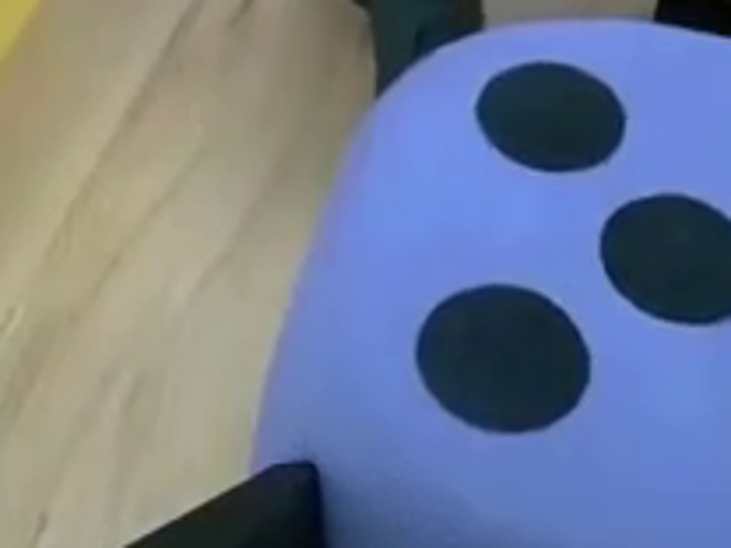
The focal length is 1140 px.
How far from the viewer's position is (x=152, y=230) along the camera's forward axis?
0.684 feet

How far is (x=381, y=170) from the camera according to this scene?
0.122m

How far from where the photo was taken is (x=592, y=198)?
0.116m

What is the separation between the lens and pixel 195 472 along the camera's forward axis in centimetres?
18.3

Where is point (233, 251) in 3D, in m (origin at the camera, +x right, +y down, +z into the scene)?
(-0.022, -0.004, 0.206)

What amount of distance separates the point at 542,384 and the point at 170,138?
0.131 meters

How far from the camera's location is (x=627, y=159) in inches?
4.71

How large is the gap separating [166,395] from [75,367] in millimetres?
16

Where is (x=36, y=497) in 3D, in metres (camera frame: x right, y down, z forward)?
(-0.049, 0.034, 0.181)

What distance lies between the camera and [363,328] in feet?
0.359

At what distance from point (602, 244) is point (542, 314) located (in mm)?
11

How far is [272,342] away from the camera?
196 mm

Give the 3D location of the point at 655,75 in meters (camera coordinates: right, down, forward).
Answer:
(0.033, -0.023, 0.127)

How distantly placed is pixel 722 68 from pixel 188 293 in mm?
105

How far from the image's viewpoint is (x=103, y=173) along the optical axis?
215 millimetres

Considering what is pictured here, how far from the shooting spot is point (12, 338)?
0.196 meters

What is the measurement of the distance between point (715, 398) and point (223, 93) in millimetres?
143
